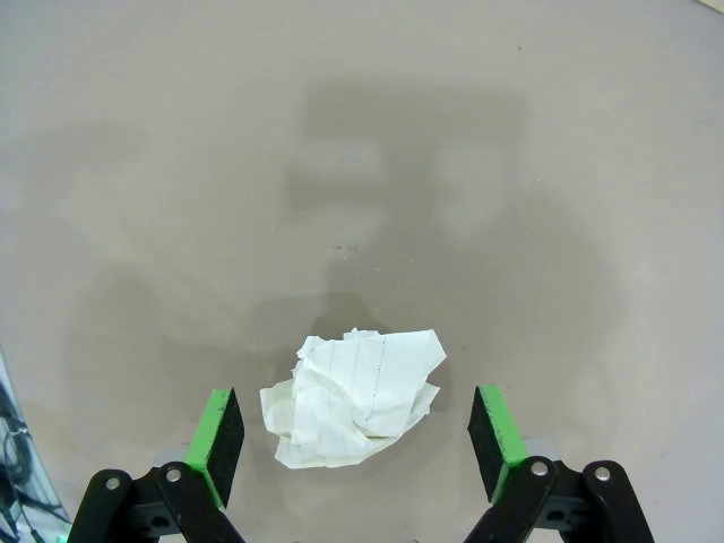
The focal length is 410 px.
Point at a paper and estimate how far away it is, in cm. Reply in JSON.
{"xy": [355, 393], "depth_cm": 12.5}
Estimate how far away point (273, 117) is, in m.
0.14
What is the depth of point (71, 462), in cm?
18.7
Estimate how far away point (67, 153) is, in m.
0.14
